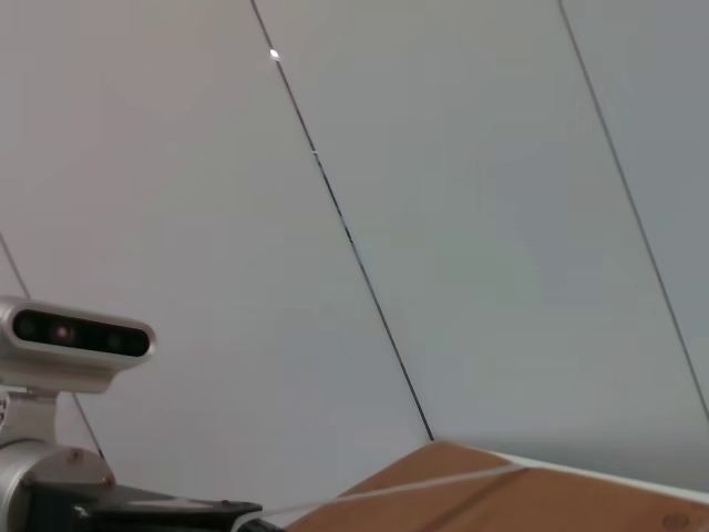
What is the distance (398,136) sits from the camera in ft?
2.314

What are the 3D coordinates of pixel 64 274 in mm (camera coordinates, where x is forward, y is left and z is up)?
(792, 348, -8)

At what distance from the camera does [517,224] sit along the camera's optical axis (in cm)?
70.3

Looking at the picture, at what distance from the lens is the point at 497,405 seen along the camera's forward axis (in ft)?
2.487

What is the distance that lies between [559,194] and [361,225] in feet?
0.691

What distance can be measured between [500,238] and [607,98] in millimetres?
171

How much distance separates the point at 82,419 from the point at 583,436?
0.573m

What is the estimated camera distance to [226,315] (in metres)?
0.792

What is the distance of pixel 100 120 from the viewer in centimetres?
75.1

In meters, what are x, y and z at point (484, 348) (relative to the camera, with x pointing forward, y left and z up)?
(0.748, -0.137, -0.090)

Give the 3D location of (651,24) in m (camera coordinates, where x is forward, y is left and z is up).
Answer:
(0.625, -0.267, 0.224)

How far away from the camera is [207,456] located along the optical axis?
0.813 m

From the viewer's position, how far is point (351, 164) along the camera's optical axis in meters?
0.724

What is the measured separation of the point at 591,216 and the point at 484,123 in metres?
0.143

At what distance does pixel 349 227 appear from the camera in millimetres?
743

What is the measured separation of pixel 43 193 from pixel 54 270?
0.091 metres

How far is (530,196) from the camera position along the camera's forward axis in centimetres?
69.3

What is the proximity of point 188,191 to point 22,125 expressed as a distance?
0.198m
